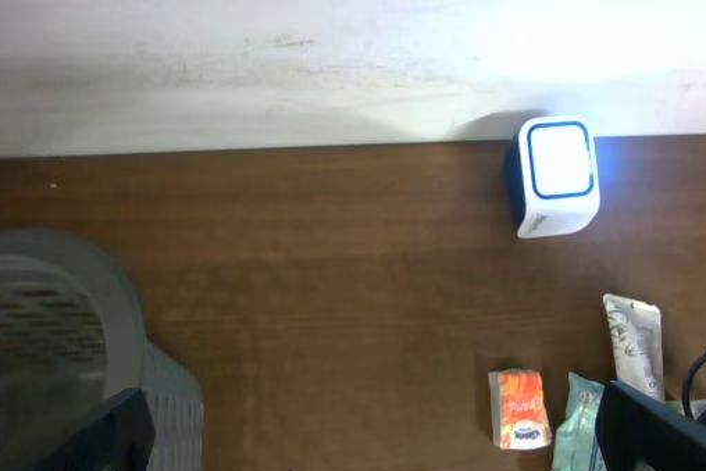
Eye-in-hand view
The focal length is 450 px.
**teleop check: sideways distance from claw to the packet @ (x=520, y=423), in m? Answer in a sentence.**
The lateral move that lines the hand up with the packet @ (x=520, y=423) is 0.145 meters to the right.

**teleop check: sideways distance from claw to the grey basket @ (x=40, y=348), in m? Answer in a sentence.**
The lateral move that lines the hand up with the grey basket @ (x=40, y=348) is 0.302 meters to the left.

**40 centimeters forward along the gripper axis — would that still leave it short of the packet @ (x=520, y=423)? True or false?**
false

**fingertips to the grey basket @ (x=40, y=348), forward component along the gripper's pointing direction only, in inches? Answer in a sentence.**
Only counting the approach direction, the grey basket @ (x=40, y=348) is forward of the fingertip plane by 9.8 inches.

